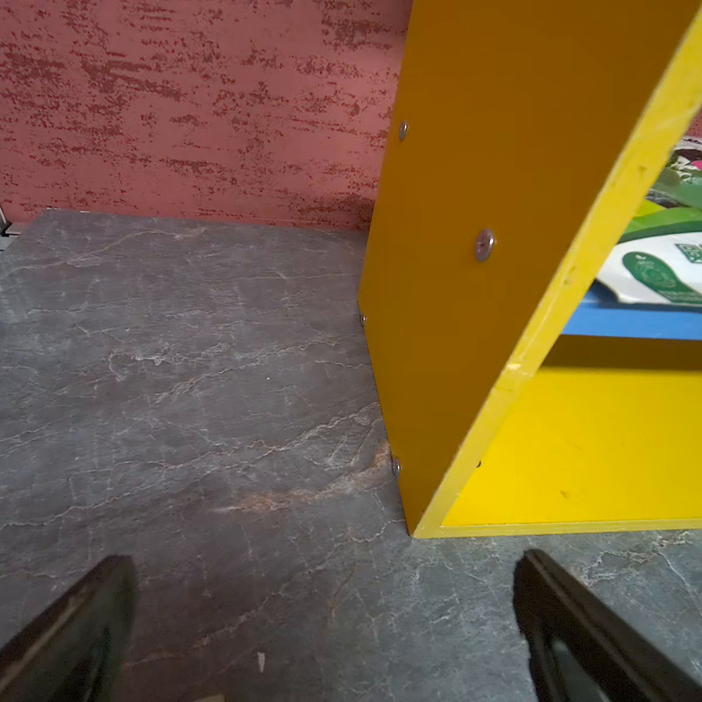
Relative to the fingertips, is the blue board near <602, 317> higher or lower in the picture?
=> higher
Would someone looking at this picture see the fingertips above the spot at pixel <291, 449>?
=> no
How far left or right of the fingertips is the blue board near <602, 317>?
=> 8.0 cm to the right
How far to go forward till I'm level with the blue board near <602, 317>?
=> 4.2 cm
